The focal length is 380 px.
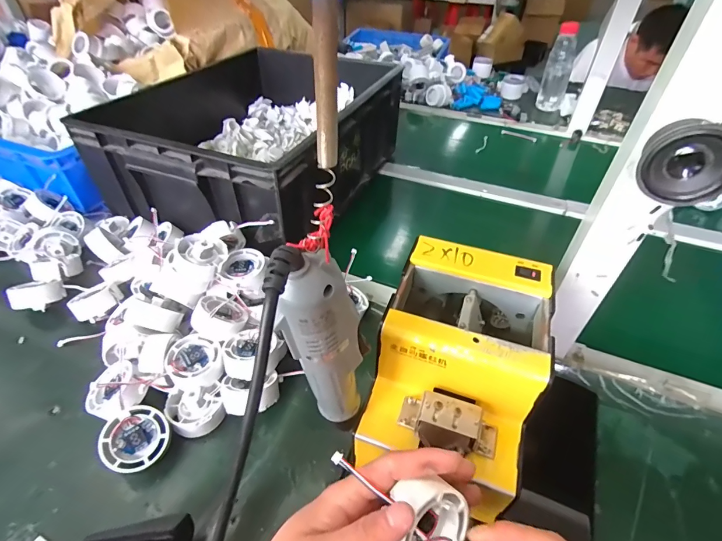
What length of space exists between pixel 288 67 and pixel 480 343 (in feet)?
2.431

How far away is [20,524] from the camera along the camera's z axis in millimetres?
318

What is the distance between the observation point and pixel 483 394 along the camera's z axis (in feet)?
0.993

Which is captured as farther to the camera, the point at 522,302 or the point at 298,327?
the point at 522,302

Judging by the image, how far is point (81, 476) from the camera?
34.4 cm

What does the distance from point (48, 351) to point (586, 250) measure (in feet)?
1.930

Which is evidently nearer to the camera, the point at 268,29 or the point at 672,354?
the point at 672,354

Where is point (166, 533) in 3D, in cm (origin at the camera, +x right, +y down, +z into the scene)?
(-13.8, 18.7, 27.2)

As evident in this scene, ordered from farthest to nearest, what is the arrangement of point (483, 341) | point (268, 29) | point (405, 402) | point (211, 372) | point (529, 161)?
1. point (529, 161)
2. point (268, 29)
3. point (211, 372)
4. point (405, 402)
5. point (483, 341)

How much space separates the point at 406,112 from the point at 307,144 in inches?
27.45

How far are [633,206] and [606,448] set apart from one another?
0.231 metres

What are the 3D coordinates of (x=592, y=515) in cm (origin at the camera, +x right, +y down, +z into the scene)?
(19.8, 21.0, 32.7)

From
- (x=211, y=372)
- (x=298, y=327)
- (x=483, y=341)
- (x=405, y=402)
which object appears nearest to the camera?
(x=298, y=327)

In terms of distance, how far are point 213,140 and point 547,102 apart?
83.4 centimetres

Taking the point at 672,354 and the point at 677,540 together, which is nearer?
the point at 677,540

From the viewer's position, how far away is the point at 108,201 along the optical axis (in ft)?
1.963

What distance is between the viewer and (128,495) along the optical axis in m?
0.334

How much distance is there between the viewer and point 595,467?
1.163 feet

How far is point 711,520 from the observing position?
1.081 ft

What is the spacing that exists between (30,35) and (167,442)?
125.1cm

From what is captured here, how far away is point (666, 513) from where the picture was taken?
0.333 meters

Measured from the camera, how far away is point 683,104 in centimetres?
25.2

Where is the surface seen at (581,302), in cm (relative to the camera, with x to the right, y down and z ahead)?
(21.3, 3.1, 36.9)
